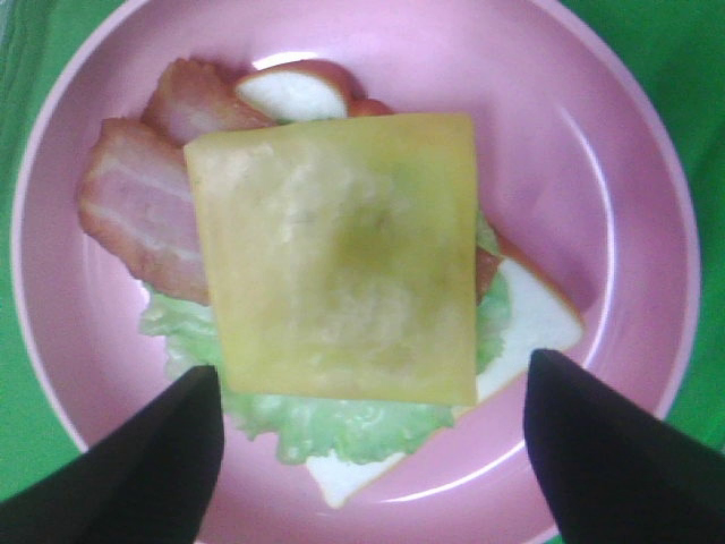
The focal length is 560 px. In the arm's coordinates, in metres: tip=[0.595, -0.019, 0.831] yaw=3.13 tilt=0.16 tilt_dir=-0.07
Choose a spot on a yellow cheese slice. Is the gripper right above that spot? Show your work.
Yellow cheese slice: pixel (334, 256)
Going straight down, the gripper lands at: (383, 310)
Gap right in the picture ~ -0.014 m
Gap up in the picture ~ 0.014 m
Picture right, in the arm's axes = (cos(yaw), sin(yaw)) = (cos(3.13), sin(3.13)) = (-1.000, 0.012)
Picture up, in the arm's axes = (-sin(yaw), cos(yaw)) = (-0.012, -1.000)
Move = gap right * picture right + gap up * picture up = -0.014 * (-1.000, 0.012) + 0.014 * (-0.012, -1.000) = (0.014, -0.014) m
New position = tip + move = (0.595, -0.019) + (0.014, -0.014) = (0.609, -0.033) m
Distance to move = sqrt(0.014**2 + (-0.014)**2) = 0.01980 m
Lined up (within 0.02 m)? 0.01980 < 0.02, so yes
